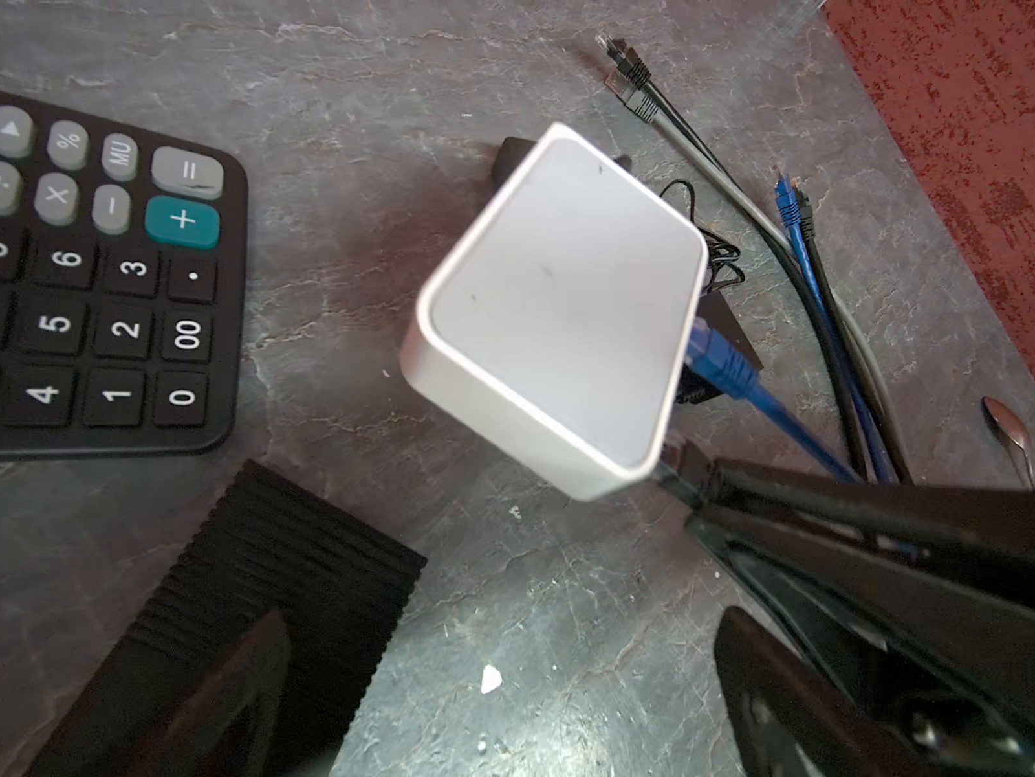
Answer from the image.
Would a person facing the camera need to reach to their left to get the blue plug at <717, 360>? -> yes
In a copy of this image mirrored top-to-bottom, is the switch at <562, 296> to the left or right of the calculator at <53, 269>? -> right
If the image were spun half a turn in its own plane, would the calculator at <53, 269> lie to the right or left of the blue plug at <717, 360>? -> right
